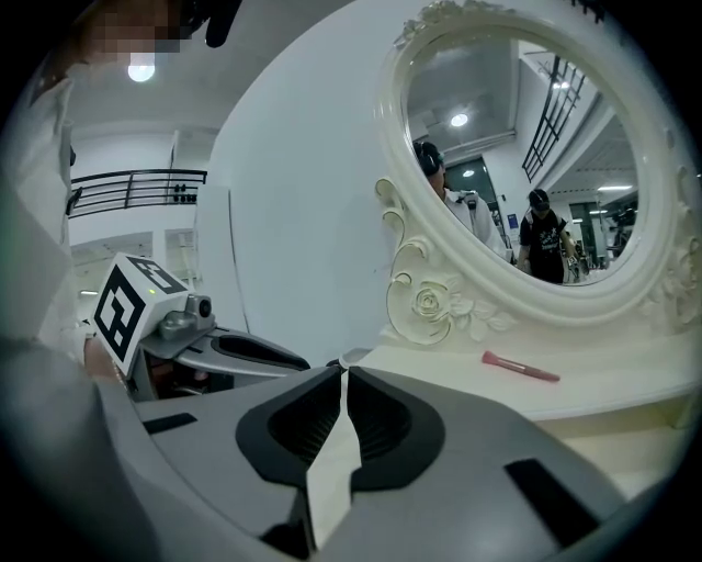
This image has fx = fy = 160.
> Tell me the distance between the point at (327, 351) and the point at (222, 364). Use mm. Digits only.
451
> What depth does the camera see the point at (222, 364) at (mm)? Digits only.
101
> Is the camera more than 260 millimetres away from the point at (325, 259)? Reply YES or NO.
YES
